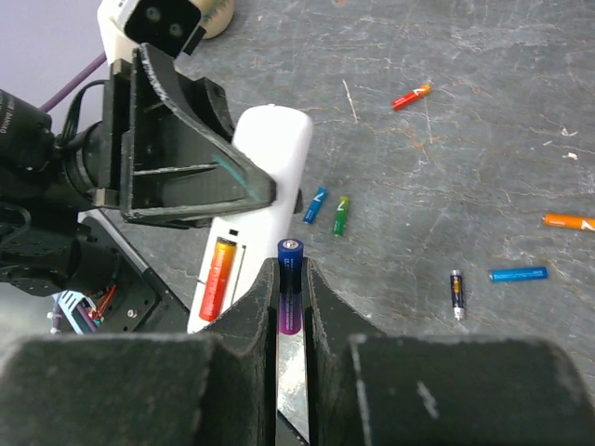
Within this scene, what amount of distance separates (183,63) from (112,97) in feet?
1.39

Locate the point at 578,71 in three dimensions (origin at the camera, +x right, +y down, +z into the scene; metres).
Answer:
(0.273, -0.147, 0.347)

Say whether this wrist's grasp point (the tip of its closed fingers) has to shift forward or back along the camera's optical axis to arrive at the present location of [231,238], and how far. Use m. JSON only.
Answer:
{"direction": "forward", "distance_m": 0.040}

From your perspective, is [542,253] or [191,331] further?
[542,253]

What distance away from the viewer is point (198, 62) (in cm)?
56.5

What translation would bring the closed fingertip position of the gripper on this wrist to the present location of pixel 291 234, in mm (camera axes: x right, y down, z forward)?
(-3, -6, 253)

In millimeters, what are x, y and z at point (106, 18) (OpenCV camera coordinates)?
(-117, -127, 222)

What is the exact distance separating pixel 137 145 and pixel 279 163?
0.264 feet

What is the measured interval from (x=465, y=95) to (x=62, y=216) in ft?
1.31

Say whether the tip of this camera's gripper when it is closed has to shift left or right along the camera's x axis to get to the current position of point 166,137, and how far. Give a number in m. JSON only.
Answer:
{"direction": "left", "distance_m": 0.071}

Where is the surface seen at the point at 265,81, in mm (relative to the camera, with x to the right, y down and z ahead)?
(-42, -196, 498)

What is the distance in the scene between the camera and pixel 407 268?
13.57 inches

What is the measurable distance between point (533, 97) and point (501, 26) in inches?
3.90

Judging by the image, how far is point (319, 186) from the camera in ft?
1.35

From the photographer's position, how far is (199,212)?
0.603 feet

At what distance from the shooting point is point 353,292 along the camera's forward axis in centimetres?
35.6

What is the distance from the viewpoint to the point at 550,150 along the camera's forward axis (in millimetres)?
333

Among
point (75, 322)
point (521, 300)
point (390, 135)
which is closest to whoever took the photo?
point (521, 300)

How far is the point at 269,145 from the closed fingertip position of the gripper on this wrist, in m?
0.07

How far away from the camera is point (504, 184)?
33.8 centimetres

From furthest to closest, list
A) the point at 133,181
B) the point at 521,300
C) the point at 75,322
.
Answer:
1. the point at 75,322
2. the point at 521,300
3. the point at 133,181

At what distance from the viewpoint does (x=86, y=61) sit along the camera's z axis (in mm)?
596

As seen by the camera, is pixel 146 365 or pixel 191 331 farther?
pixel 191 331

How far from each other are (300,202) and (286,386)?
0.23m

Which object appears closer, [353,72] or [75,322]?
[353,72]

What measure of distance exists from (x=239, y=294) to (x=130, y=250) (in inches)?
13.87

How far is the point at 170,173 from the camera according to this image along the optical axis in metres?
0.19
